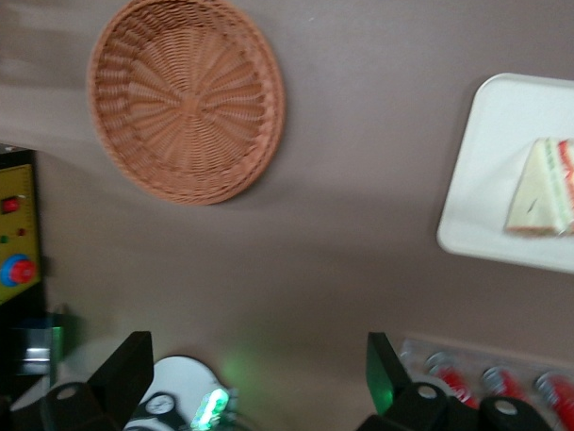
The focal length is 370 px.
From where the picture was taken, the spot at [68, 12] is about 22.1 inches away.
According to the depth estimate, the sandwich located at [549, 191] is 21.0 inches from the camera.
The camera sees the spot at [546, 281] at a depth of 22.6 inches.
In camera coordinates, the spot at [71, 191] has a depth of 25.6 inches.
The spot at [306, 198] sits 23.3 inches from the camera.
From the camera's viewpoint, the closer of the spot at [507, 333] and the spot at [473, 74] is the spot at [473, 74].
